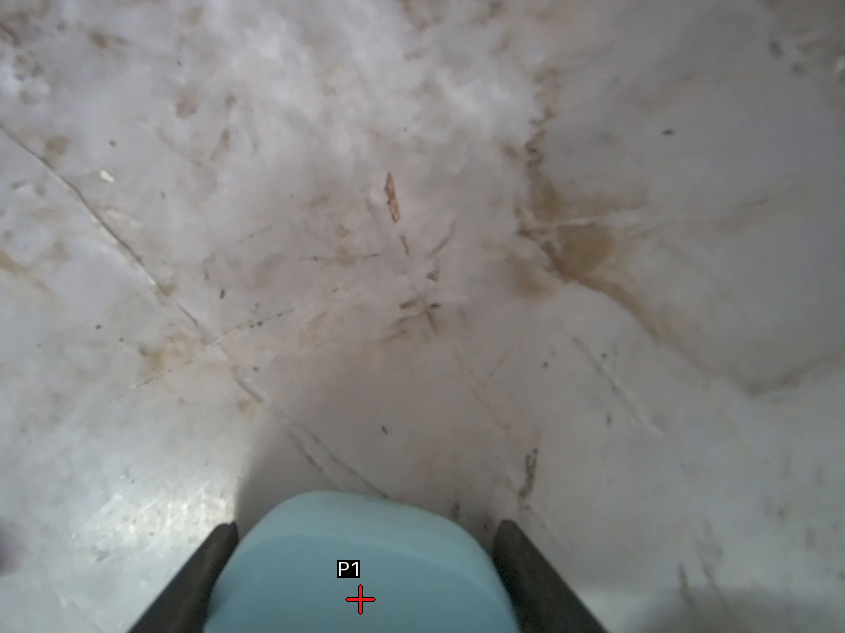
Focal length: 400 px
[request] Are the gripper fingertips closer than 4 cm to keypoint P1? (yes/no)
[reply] Yes.
